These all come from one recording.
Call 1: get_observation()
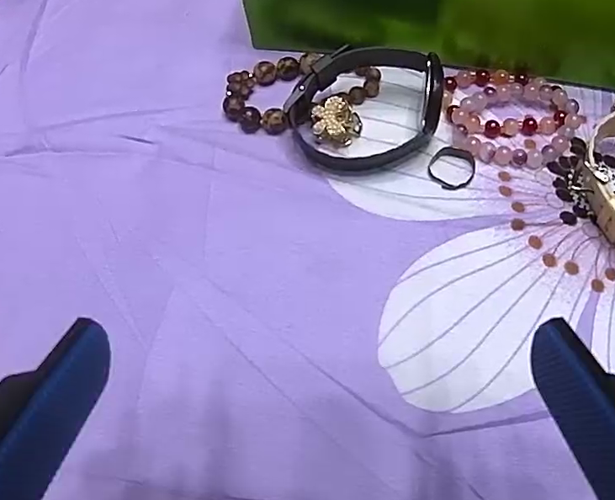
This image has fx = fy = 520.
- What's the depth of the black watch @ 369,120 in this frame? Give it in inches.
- ~9.4 inches
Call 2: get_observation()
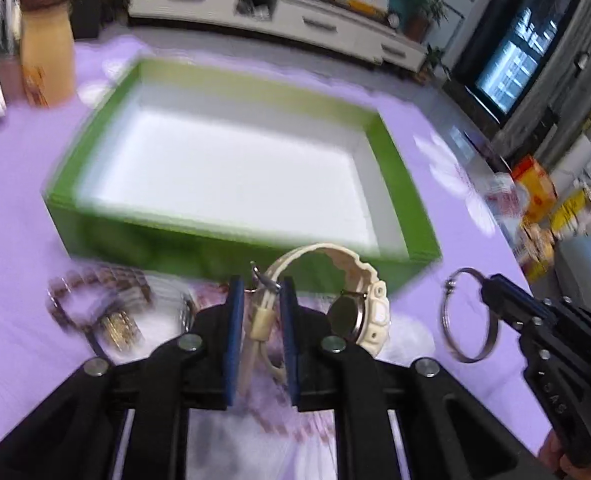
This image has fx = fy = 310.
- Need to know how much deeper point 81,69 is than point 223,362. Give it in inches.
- ~8.9 inches
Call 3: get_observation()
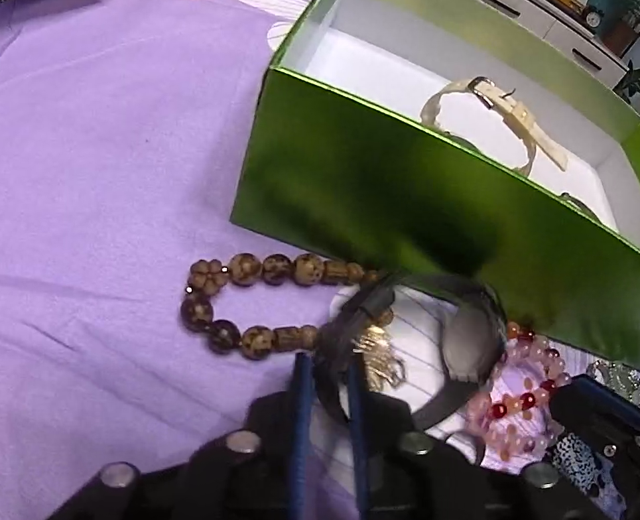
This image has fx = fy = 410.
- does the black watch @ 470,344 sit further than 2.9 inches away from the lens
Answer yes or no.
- yes
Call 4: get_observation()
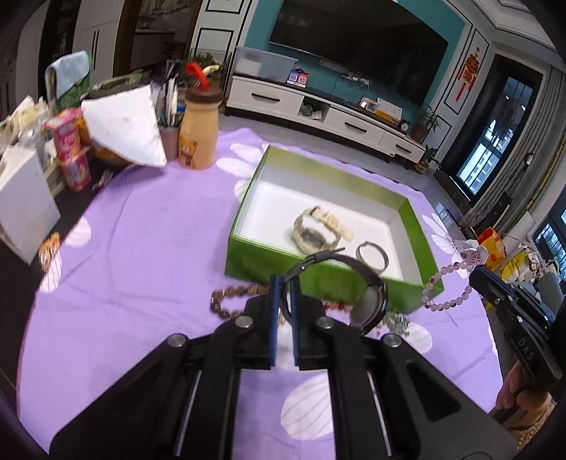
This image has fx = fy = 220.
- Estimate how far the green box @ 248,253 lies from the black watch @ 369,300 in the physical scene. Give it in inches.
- ~4.6 inches
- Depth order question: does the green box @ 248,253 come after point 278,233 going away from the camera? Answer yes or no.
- no
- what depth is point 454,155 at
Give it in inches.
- ~85.6 inches
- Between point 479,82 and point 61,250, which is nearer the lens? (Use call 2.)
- point 61,250
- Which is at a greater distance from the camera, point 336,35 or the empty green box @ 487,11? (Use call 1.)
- point 336,35
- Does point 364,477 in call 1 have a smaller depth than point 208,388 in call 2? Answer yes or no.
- no
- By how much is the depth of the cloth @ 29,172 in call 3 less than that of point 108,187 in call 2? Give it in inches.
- 3.5 inches
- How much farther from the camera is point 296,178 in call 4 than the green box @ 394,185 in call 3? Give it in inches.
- 9.6 inches
